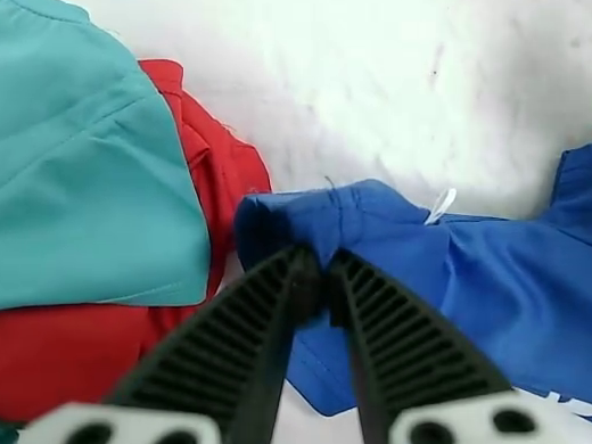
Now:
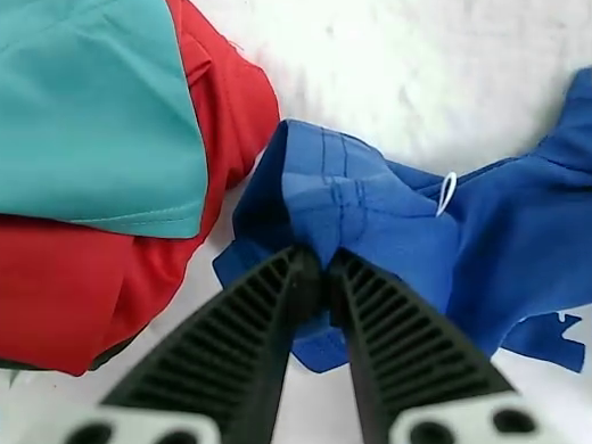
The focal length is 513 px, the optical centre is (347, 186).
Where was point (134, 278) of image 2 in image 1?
[149, 343]
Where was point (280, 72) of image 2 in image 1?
[268, 148]
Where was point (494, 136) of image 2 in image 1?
[460, 195]
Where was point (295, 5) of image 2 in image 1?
[279, 89]
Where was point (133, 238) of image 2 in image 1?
[147, 309]
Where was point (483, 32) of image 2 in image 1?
[445, 106]
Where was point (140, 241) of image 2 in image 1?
[154, 311]
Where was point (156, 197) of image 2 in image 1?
[166, 274]
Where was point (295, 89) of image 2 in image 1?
[282, 163]
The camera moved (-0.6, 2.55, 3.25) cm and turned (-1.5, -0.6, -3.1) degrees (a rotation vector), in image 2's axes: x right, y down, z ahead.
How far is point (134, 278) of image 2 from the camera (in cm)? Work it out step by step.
In image 1: (149, 343)
Lens distortion: small
Corrected for the turn = (149, 343) rotated by (1.5, 0.6, 3.1) degrees = (149, 317)
Parallax in y = 317 − 278 = 39 px
Pixels from centre = 317 − 186 = 131 px
Depth = (focal length × move down − pixels from centre × move ahead) ÷ parallax = (513 × 2.55 − 131 × 3.25) ÷ 39 = (1308.15 − 425.75) ÷ 39 = 882.4 ÷ 39 = 22.6 cm
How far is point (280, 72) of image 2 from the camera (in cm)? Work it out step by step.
In image 1: (268, 148)
Lens distortion: small
Corrected for the turn = (268, 148) rotated by (1.5, 0.6, 3.1) degrees = (276, 130)
Parallax in y = 130 − 72 = 58 px
Pixels from centre = 130 − 186 = -56 px
Depth = (focal length × move down − pixels from centre × move ahead) ÷ parallax = (513 × 2.55 − (-56) × 3.25) ÷ 58 = (1308.15 − (-182)) ÷ 58 = 1490.15 ÷ 58 = 25.7 cm
